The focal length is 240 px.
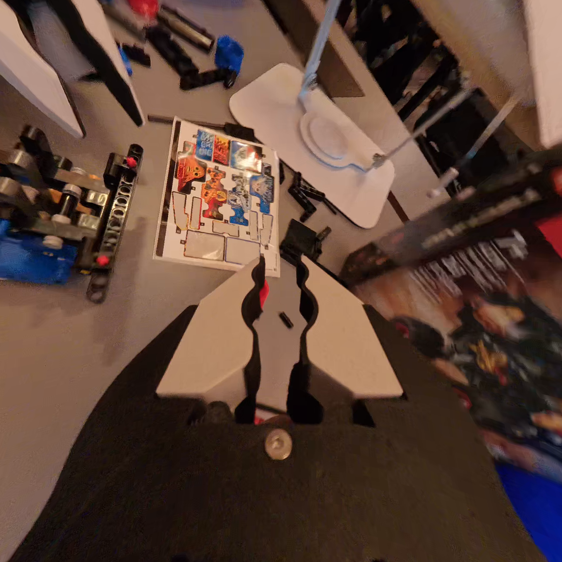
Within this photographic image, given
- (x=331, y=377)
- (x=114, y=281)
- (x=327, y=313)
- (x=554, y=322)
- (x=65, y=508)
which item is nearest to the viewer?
(x=65, y=508)

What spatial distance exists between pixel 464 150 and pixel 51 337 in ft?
4.642

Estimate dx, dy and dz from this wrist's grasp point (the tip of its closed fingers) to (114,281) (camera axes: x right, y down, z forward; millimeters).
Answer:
(-118, 15, 13)

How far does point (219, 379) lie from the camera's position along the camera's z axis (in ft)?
0.217

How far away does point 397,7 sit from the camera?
1273 millimetres

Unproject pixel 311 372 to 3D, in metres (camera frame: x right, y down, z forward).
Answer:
(0.009, 0.028, 0.071)

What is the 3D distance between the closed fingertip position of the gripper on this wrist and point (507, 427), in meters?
0.250

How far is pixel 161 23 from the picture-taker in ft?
0.835

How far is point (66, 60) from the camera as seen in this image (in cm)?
16.0

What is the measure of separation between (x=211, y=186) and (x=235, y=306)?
171 millimetres

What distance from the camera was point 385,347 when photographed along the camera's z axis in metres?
0.076

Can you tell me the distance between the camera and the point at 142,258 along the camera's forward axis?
0.583ft

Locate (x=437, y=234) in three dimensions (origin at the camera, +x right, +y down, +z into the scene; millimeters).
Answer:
(105, -31, 158)

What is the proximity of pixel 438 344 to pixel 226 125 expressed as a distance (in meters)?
0.288

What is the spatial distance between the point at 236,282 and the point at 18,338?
0.454 ft

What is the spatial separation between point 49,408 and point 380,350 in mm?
179

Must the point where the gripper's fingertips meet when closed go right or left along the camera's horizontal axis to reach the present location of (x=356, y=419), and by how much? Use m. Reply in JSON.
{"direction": "right", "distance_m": 0.020}

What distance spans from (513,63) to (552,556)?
380 mm

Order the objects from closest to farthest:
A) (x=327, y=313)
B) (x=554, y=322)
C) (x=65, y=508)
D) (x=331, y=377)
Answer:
(x=65, y=508), (x=331, y=377), (x=327, y=313), (x=554, y=322)

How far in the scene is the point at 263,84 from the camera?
0.970 feet

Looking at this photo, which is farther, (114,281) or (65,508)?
(114,281)

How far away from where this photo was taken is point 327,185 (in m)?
0.290

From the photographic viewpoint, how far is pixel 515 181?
0.433 feet

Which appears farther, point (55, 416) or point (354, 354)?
point (55, 416)

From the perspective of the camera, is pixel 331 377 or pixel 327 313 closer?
pixel 331 377

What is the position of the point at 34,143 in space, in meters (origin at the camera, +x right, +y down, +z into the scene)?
(-0.121, -0.068, 0.116)

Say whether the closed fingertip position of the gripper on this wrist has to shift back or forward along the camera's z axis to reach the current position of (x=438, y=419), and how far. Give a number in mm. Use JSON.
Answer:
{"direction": "back", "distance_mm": 95}
